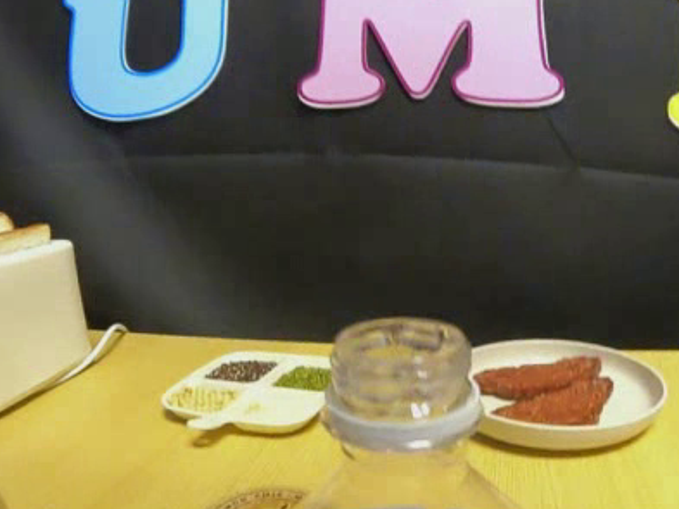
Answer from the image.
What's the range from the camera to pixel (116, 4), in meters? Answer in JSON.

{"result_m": 0.787}

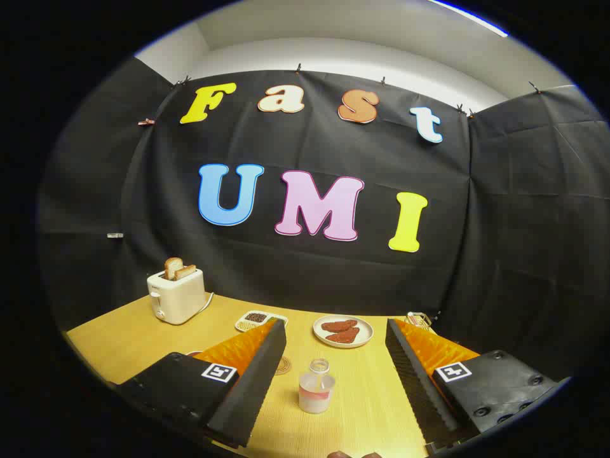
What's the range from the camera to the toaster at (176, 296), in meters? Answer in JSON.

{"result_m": 0.526}

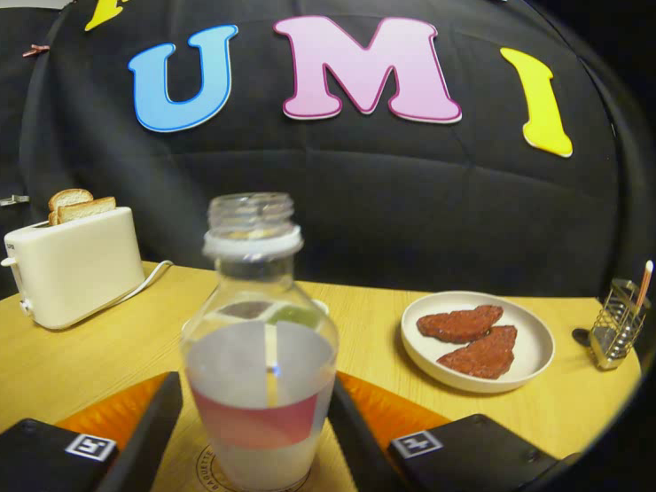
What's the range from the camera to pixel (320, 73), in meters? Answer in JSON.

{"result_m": 0.484}

